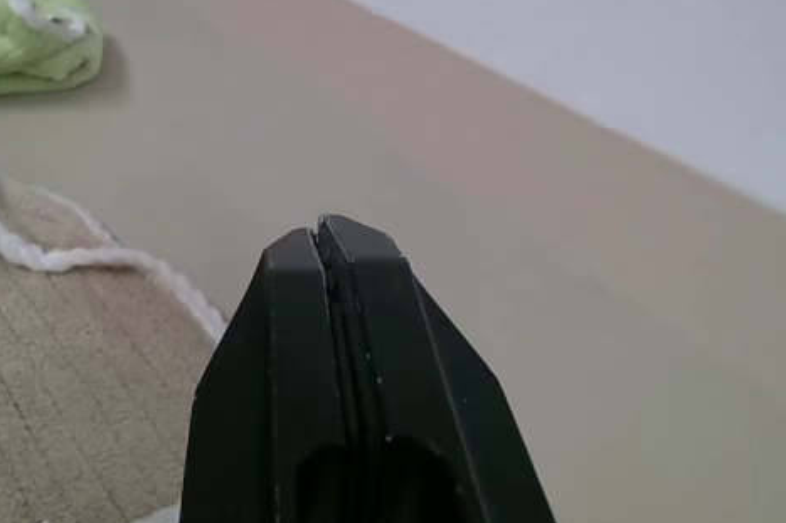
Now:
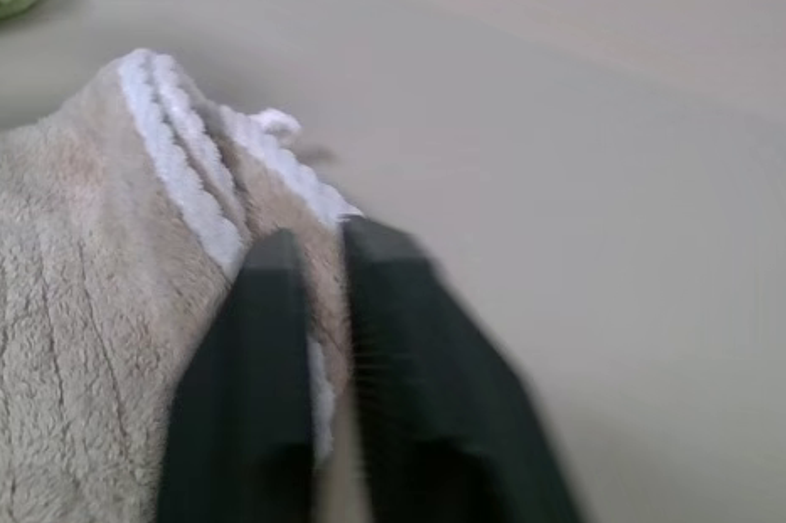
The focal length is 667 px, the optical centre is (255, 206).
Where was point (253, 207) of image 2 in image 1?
hidden
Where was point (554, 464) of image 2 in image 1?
on the gripper
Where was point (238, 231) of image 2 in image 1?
hidden
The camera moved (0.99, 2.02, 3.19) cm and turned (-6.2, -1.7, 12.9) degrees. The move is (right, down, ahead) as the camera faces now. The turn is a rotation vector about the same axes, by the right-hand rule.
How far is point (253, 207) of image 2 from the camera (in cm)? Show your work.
In image 1: hidden, so can't triangulate
Depth: about 14.3 cm
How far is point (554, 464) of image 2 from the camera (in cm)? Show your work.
In image 1: it moves with the camera, so can't triangulate
Depth: about 6.2 cm
